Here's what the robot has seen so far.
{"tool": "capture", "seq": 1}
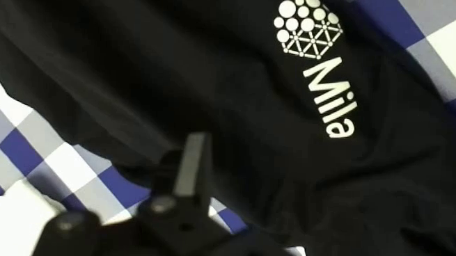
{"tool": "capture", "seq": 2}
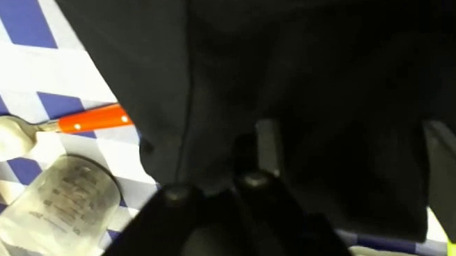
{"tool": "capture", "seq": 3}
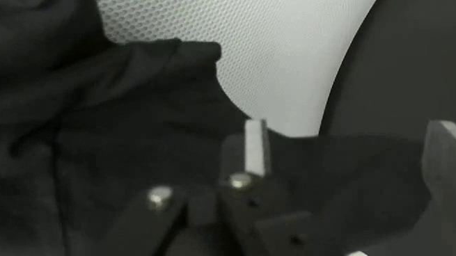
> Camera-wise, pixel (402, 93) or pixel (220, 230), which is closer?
Pixel (220, 230)
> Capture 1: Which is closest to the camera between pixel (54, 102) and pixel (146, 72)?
Pixel (146, 72)
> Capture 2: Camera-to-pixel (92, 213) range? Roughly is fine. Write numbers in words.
Forty-one centimetres
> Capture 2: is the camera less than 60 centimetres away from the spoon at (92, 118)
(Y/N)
Y
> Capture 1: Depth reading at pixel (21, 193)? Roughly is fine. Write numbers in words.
Forty-nine centimetres
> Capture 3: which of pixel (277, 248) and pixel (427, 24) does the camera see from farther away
Pixel (427, 24)
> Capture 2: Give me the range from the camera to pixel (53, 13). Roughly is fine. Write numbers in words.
Thirty-two centimetres
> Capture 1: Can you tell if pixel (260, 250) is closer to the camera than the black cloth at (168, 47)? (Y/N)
Y
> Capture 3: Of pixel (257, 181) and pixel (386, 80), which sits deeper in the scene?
Pixel (386, 80)
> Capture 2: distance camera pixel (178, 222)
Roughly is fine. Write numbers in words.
Eleven centimetres
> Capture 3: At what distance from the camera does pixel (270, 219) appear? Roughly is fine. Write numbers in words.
Eleven centimetres
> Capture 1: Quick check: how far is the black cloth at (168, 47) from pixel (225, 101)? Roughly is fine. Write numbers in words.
Five centimetres
